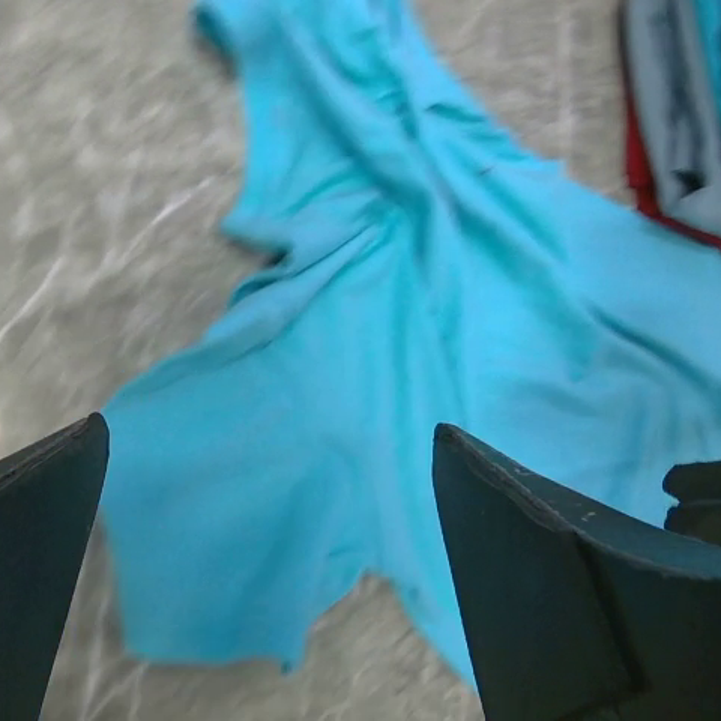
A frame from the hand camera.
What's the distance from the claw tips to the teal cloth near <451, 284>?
About 23.2 centimetres
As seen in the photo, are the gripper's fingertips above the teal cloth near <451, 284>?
No
